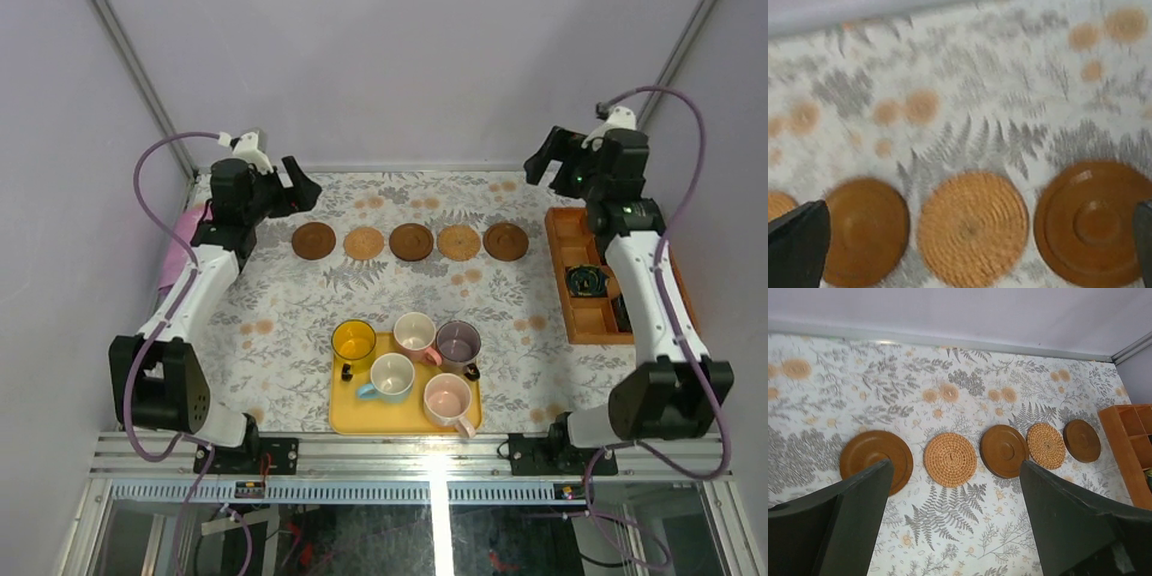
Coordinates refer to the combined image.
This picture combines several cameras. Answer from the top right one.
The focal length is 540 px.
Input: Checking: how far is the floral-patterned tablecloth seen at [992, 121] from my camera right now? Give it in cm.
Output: 51.4 centimeters
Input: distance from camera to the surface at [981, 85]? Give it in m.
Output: 0.531 meters
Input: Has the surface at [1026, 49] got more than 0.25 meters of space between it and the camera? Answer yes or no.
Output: yes
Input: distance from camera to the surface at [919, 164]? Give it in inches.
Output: 20.8 inches
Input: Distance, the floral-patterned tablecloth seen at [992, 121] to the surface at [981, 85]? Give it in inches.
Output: 1.6 inches
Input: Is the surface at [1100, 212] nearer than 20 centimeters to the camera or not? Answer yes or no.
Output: no
